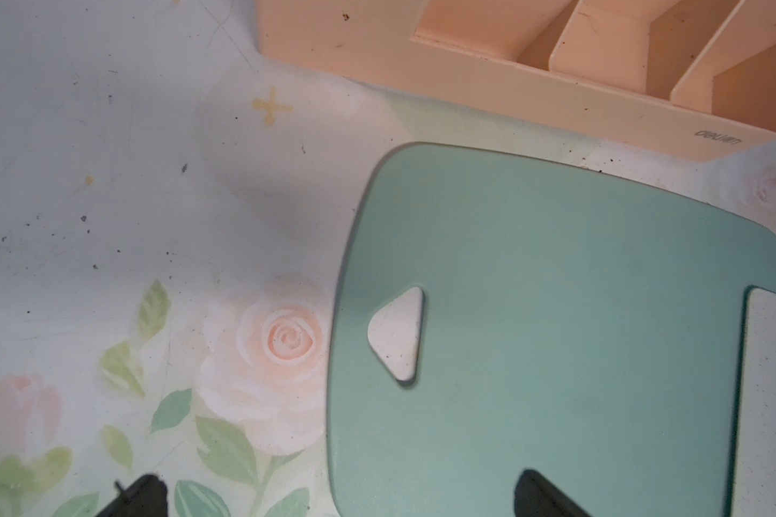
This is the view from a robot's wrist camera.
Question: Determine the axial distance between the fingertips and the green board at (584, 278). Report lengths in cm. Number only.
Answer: 15.2

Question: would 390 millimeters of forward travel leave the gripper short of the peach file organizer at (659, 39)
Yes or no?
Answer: No

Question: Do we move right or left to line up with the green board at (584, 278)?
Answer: right

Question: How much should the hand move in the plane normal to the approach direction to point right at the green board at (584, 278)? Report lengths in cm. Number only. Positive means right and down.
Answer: 16.5, 3.5

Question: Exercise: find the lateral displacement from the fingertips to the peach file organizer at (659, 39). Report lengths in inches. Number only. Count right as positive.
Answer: 7.8

